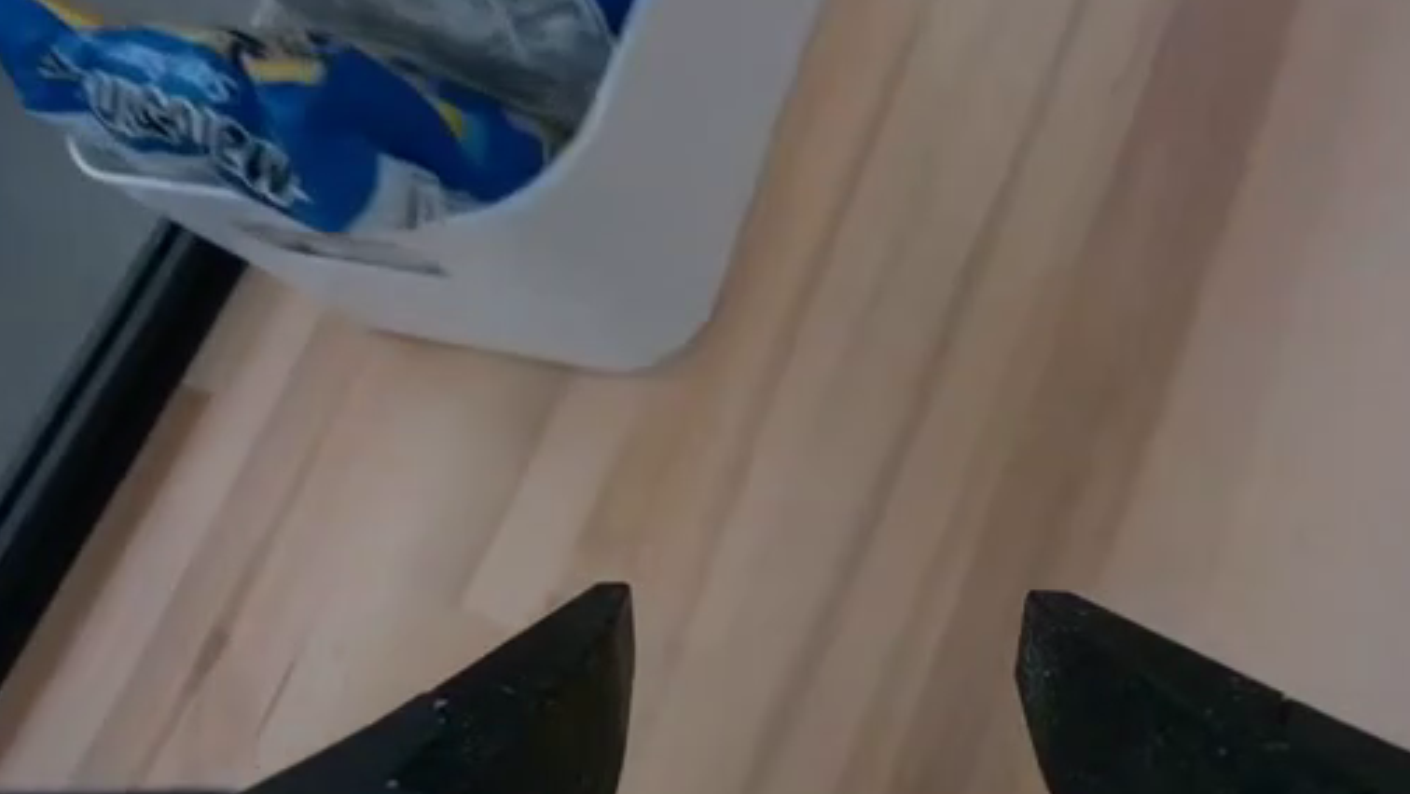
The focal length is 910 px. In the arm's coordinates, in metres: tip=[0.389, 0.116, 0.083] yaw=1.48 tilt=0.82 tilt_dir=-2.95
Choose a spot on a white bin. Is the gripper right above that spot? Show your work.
White bin: pixel (569, 275)
Where the gripper would land: (931, 739)
Error right in the image ≈ -0.060 m
Error up in the image ≈ 0.087 m
Image right, in the arm's axes = (cos(yaw), sin(yaw)) = (cos(1.48), sin(1.48)) = (0.091, 0.996)
Image up, in the arm's axes = (-sin(yaw), cos(yaw)) = (-0.996, 0.091)
Move = error right × image right + error up × image up = -0.060 × (0.091, 0.996) + 0.087 × (-0.996, 0.091) = (-0.092, -0.052) m
New position = tip + move = (0.389, 0.116) + (-0.092, -0.052) = (0.297, 0.064) m
Distance to move = √((-0.092)² + (-0.052)²) = 0.106 m
Lined up (within 0.02 m)? 0.106 ≥ 0.02, so no
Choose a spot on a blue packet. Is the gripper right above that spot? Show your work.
Blue packet: pixel (300, 121)
Where the gripper would land: (931, 739)
Error right in the image ≈ -0.084 m
Error up in the image ≈ 0.088 m
Image right, in the arm's axes = (cos(yaw), sin(yaw)) = (cos(1.48), sin(1.48)) = (0.091, 0.996)
Image up, in the arm's axes = (-sin(yaw), cos(yaw)) = (-0.996, 0.091)
Move = error right × image right + error up × image up = -0.084 × (0.091, 0.996) + 0.088 × (-0.996, 0.091) = (-0.095, -0.076) m
New position = tip + move = (0.389, 0.116) + (-0.095, -0.076) = (0.294, 0.040) m
Distance to move = √((-0.095)² + (-0.076)²) = 0.122 m
Lined up (within 0.02 m)? 0.122 ≥ 0.02, so no
